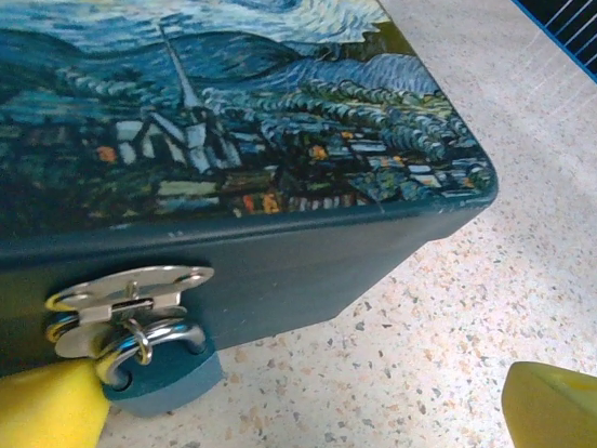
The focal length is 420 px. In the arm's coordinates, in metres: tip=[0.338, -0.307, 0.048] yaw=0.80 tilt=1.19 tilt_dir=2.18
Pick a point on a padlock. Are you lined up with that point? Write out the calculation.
Padlock: pixel (166, 376)
Spot straight below the gripper: (249, 420)
Error right in the picture ≈ -0.029 m
Error up in the picture ≈ 0.000 m
Picture right, in the arm's axes = (cos(yaw), sin(yaw)) = (cos(0.80), sin(0.80)) = (0.697, 0.717)
Picture up, in the arm's axes = (-sin(yaw), cos(yaw)) = (-0.717, 0.697)
Move = error right × picture right + error up × picture up = -0.029 × (0.697, 0.717) + 0.000 × (-0.717, 0.697) = (-0.020, -0.021) m
New position = tip + move = (0.338, -0.307) + (-0.020, -0.021) = (0.318, -0.328) m
Length of the move = √((-0.020)² + (-0.021)²) = 0.029 m
Lined up (within 0.02 m)? 0.029 ≥ 0.02, so no
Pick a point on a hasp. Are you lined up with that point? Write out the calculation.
Hasp: pixel (125, 293)
Spot straight below the gripper: (249, 420)
Error right in the picture ≈ -0.041 m
Error up in the picture ≈ 0.001 m
Picture right, in the arm's axes = (cos(yaw), sin(yaw)) = (cos(0.80), sin(0.80)) = (0.697, 0.717)
Picture up, in the arm's axes = (-sin(yaw), cos(yaw)) = (-0.717, 0.697)
Move = error right × picture right + error up × picture up = -0.041 × (0.697, 0.717) + 0.001 × (-0.717, 0.697) = (-0.029, -0.029) m
New position = tip + move = (0.338, -0.307) + (-0.029, -0.029) = (0.309, -0.336) m
Length of the move = √((-0.029)² + (-0.029)²) = 0.041 m
Lined up (within 0.02 m)? 0.041 ≥ 0.02, so no
